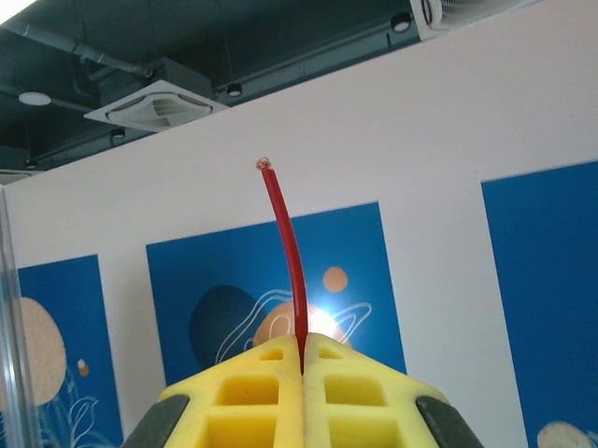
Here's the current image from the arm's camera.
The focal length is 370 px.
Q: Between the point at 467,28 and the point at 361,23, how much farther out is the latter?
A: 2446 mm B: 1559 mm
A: A
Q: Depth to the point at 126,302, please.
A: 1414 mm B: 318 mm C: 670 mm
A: C
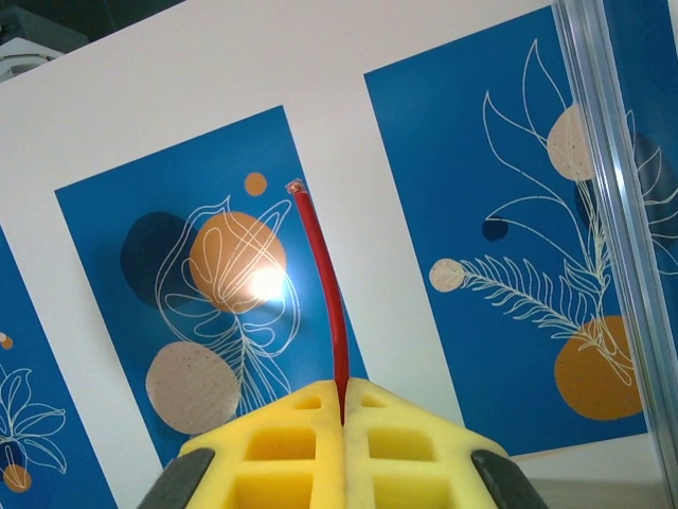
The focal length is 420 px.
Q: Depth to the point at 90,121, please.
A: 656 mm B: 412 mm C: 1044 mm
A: A
